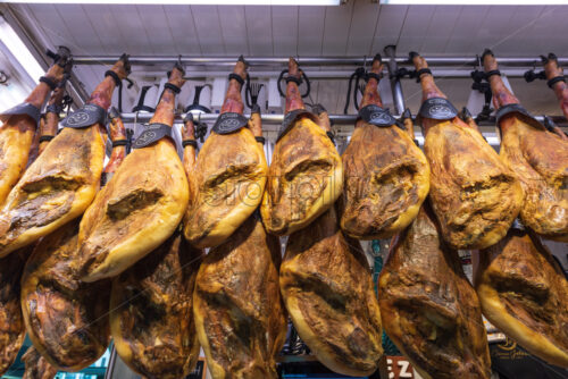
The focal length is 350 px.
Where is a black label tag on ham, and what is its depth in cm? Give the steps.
Pixel: (520, 111)
Opposite edges: (498, 109), (543, 125)
Apparent span = sqrt((543 - 498)**2 + (125 - 109)**2) = 48 px
Real span ~ 16.4 cm
Depth = focal length * real span / apparent span = 350 * 16.4 / 48 = 119.6 cm
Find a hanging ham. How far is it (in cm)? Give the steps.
Pixel: (64, 292)
Opposite edges: (55, 367), (116, 117)
Apparent span = sqrt((116 - 55)**2 + (367 - 117)**2) = 257 px
Real span ~ 69.3 cm
Depth = focal length * real span / apparent span = 350 * 69.3 / 257 = 94.4 cm
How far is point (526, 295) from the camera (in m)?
0.903
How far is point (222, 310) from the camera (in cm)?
88.0
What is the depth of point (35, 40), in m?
1.565
